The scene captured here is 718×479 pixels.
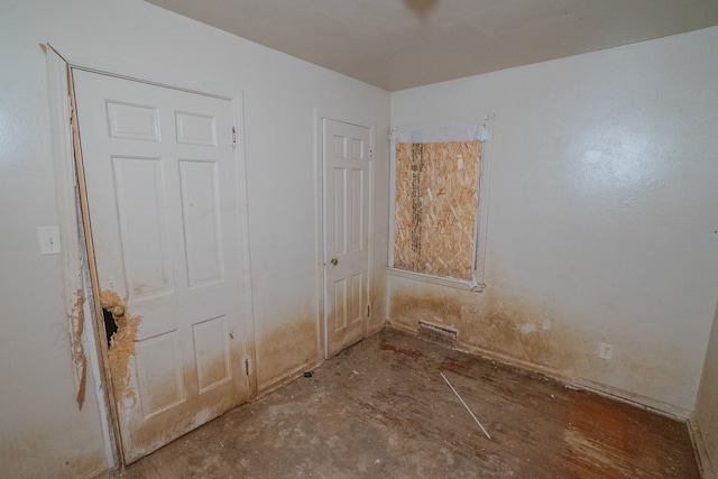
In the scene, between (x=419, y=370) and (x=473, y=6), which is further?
(x=419, y=370)

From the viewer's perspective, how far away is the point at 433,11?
1694 millimetres

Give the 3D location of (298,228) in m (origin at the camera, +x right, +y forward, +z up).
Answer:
(-0.48, 2.54, 0.09)

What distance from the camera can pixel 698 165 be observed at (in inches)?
78.6

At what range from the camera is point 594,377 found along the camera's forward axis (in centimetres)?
247

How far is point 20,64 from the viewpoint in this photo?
1337mm

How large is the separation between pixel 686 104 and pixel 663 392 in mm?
1919

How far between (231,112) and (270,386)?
6.57 ft

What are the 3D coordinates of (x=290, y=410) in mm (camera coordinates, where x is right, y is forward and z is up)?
(-491, 2275, -1213)

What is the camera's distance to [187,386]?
2.01m

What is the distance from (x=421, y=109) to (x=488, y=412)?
8.60ft

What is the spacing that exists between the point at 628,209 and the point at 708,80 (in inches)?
32.9

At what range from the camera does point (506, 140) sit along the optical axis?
266 centimetres

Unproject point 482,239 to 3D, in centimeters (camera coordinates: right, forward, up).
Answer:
(111, 286, 0)

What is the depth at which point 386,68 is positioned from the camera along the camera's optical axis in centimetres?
256

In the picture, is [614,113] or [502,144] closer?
[614,113]

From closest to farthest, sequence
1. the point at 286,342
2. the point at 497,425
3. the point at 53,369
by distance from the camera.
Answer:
the point at 53,369 < the point at 497,425 < the point at 286,342

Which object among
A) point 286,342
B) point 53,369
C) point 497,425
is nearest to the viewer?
point 53,369

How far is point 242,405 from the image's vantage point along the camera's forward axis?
231 cm

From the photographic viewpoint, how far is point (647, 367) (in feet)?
7.43

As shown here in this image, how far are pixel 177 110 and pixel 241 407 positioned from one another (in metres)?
2.00

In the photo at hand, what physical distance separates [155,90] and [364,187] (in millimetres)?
1804
